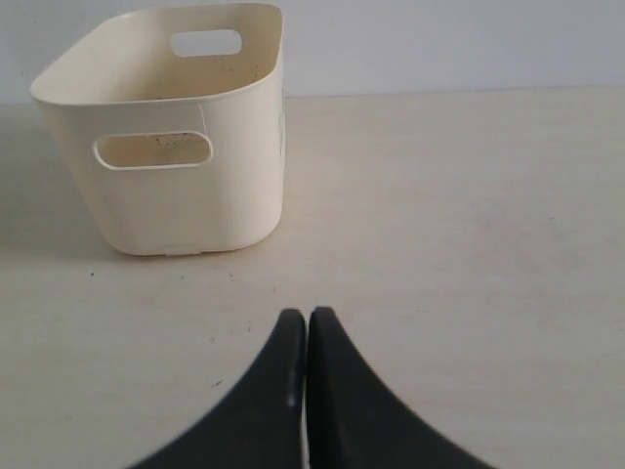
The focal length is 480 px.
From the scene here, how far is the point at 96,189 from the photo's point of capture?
14.26 inches

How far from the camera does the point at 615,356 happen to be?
31.3 cm

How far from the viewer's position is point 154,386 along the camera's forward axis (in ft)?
1.027

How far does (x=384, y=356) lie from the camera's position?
32.1 cm

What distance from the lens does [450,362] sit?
12.39 inches

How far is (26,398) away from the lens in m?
0.310

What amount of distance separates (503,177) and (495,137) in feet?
0.281

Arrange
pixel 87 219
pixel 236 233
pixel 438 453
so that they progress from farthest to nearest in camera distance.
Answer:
pixel 87 219 > pixel 236 233 > pixel 438 453

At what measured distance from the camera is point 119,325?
35.5 centimetres

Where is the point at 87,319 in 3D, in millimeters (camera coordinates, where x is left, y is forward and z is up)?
(166, 361, -78)

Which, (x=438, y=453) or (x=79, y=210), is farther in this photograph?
(x=79, y=210)

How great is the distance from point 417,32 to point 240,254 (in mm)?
382

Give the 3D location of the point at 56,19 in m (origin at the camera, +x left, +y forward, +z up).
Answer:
(0.331, 0.633, 0.255)

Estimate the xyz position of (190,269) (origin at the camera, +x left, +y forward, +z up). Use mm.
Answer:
(99, 398, -45)

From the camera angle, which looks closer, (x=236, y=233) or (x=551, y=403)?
(x=551, y=403)

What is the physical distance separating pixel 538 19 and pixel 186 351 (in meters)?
0.556

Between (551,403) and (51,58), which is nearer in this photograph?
(551,403)

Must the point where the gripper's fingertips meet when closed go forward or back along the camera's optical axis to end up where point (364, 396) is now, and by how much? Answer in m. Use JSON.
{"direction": "back", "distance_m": 0.042}

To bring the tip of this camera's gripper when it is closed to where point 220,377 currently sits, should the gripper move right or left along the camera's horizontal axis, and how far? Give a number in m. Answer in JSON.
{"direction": "left", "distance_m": 0.058}

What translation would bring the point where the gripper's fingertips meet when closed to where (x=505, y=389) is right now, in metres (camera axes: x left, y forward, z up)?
(-0.120, 0.178, -0.075)

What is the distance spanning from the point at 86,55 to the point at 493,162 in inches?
16.02

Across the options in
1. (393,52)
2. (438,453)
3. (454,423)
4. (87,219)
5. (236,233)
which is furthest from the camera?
(393,52)

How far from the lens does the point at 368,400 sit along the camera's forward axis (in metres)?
0.077

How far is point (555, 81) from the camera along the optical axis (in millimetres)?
641

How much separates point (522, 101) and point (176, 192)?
0.474 metres

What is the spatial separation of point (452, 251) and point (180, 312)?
22.3cm

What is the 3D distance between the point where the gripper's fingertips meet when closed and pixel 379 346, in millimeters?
221
